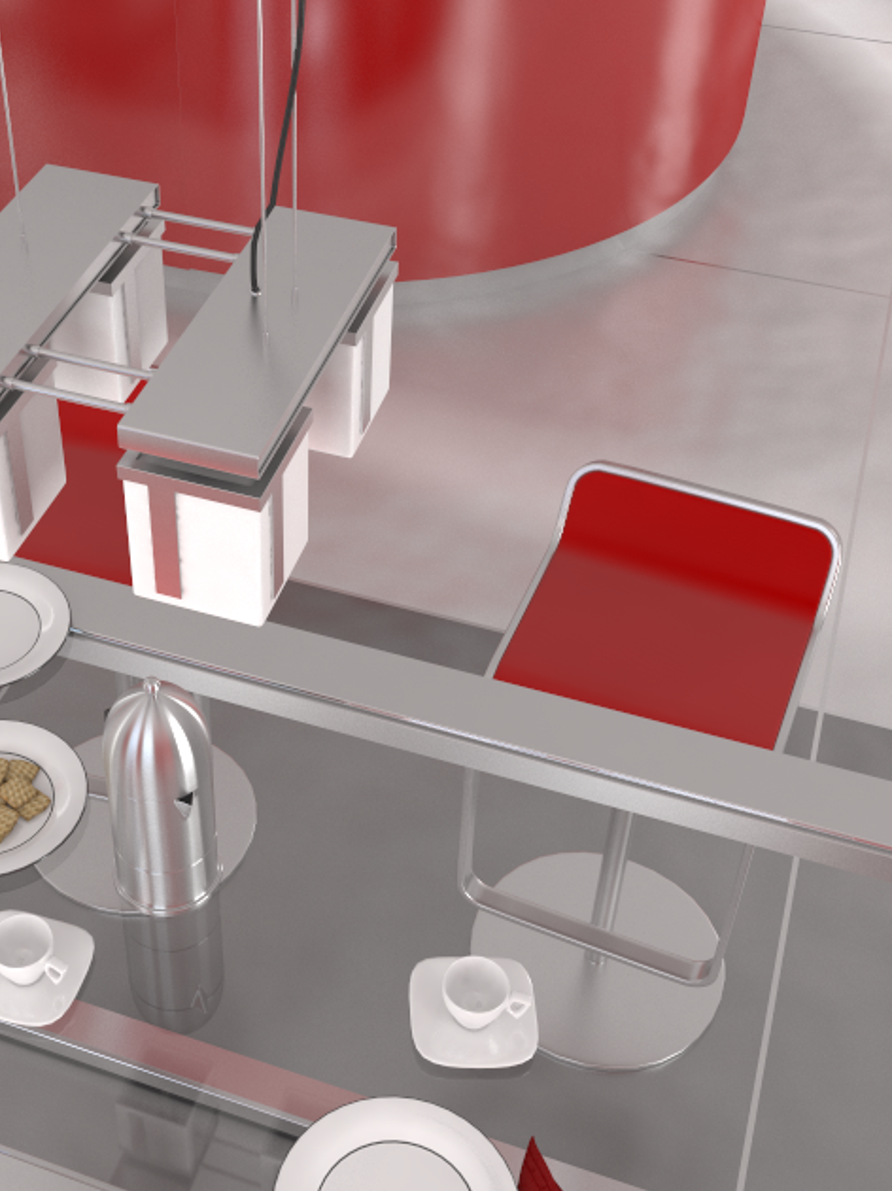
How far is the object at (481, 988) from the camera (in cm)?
156.9
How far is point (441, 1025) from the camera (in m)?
1.580
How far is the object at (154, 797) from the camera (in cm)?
164.0
